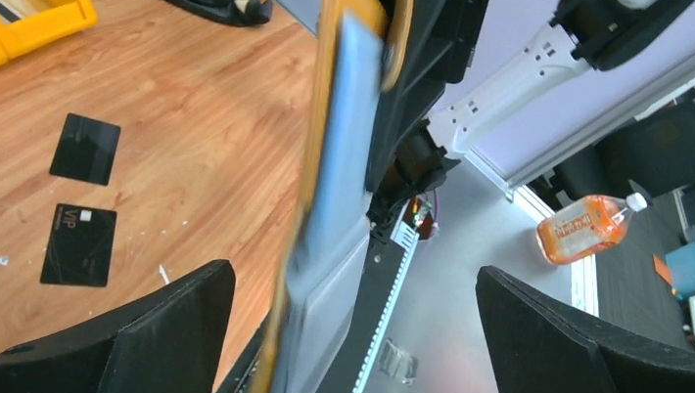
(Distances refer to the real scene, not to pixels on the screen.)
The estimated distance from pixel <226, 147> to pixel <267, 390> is 485 mm.
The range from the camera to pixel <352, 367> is 498 mm.
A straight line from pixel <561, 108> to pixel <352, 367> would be 628 mm long.
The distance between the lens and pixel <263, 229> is 532 mm.
